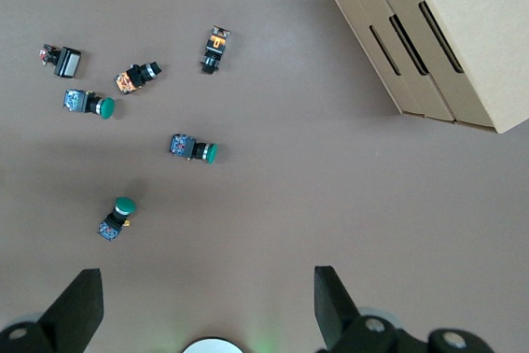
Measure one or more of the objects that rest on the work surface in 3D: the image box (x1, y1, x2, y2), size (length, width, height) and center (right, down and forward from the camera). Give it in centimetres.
small black electronic component: [201, 25, 230, 74]; [7.7, 3.0, 3.6]; [-8.2, -21.0, 58.9] cm
small black electronic component: [40, 44, 81, 78]; [6.5, 5.0, 3.0]; [-35.3, -20.2, 57.9] cm
small black electronic component: [63, 89, 115, 120]; [8.5, 3.9, 3.1]; [-30.4, -12.8, 60.1] cm
small black electronic component: [170, 134, 217, 163]; [7.9, 4.0, 3.1]; [-12.5, -5.0, 63.2] cm

